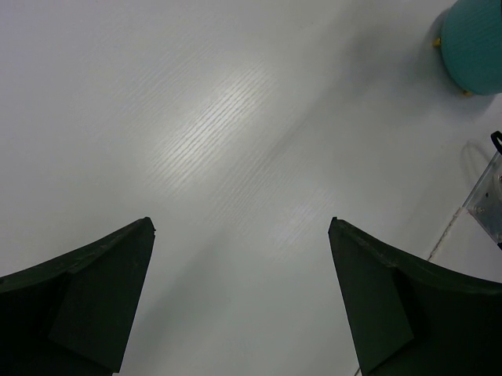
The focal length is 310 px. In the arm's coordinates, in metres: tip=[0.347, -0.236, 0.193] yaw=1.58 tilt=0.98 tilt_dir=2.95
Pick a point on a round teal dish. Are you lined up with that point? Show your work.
Round teal dish: at (471, 33)
Going straight down, the gripper lands at: (197, 220)
Gap right in the image ~ 0.329 m
Gap up in the image ~ 0.226 m
Image right, in the arm's axes = (cos(yaw), sin(yaw)) = (cos(1.58), sin(1.58)) = (-0.009, 1.000)
Image up, in the arm's axes = (-sin(yaw), cos(yaw)) = (-1.000, -0.009)
Move = gap right * image right + gap up * image up = 0.329 * (-0.009, 1.000) + 0.226 * (-1.000, -0.009) = (-0.229, 0.327) m
Target = tip + move = (0.347, -0.236) + (-0.229, 0.327) = (0.118, 0.091) m
Distance to move = sqrt((-0.229)**2 + 0.327**2) = 0.399 m
Lined up (within 0.02 m)? 0.399 >= 0.02, so no
